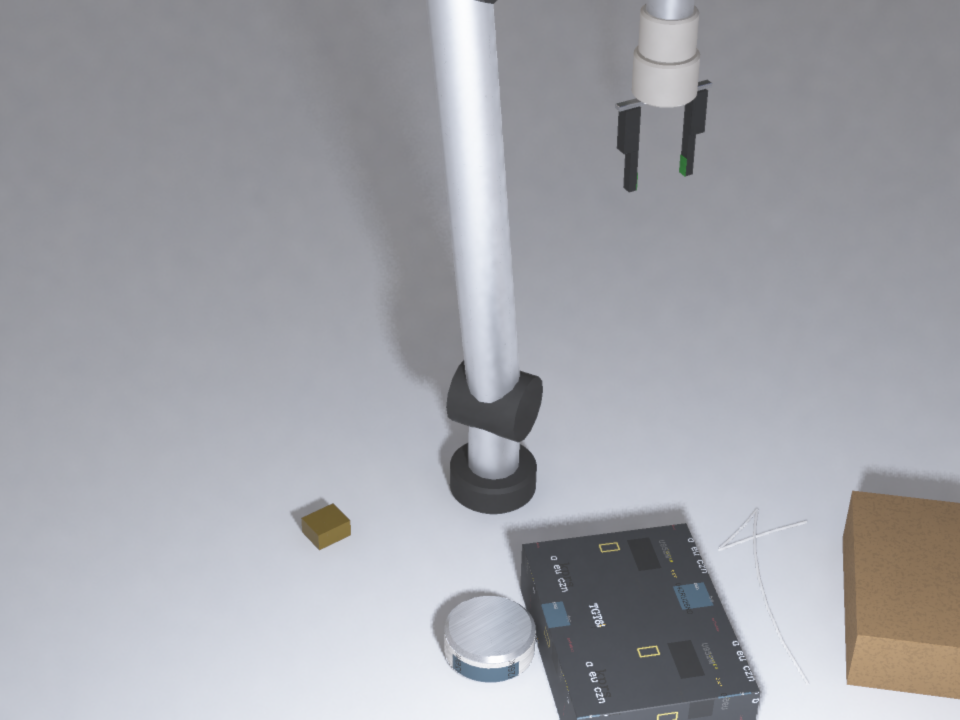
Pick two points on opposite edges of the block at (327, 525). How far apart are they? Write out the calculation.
True span ≈ 4.4 cm
Endpoints: (306, 536), (346, 517)
Span in the image = √((346 - 306)² + (536 - 517)²) = 44 px
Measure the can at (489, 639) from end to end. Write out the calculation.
True span ≈ 8.3 cm
Endpoints: (444, 639), (534, 639)
Span in the image = 534 - 444 = 90 px
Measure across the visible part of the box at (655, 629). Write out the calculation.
True span ≈ 17.6 cm
Endpoints: (537, 644), (728, 620)
Span in the image = √((728 - 537)² + (644 - 620)²) = 193 px
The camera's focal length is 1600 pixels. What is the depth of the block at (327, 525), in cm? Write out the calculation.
Distance from the camera = focal length × true span / span in the image = 1600 × 4.4 / 44 = 160.0 cm
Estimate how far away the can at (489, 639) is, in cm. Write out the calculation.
Distance from the camera = focal length × true span / span in the image = 1600 × 8.3 / 90 = 147.6 cm
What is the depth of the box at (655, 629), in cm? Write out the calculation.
Distance from the camera = focal length × true span / span in the image = 1600 × 17.6 / 193 = 145.9 cm
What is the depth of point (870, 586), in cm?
148.5
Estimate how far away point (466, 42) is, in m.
1.272
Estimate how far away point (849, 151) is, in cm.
227.0
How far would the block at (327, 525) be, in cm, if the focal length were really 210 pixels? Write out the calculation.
Distance from the camera = focal length × true span / span in the image = 210 × 4.4 / 44 = 21.0 cm
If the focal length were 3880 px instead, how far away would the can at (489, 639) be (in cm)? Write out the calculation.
Distance from the camera = focal length × true span / span in the image = 3880 × 8.3 / 90 = 357.8 cm
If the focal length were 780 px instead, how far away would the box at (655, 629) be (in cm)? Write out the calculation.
Distance from the camera = focal length × true span / span in the image = 780 × 17.6 / 193 = 71.1 cm
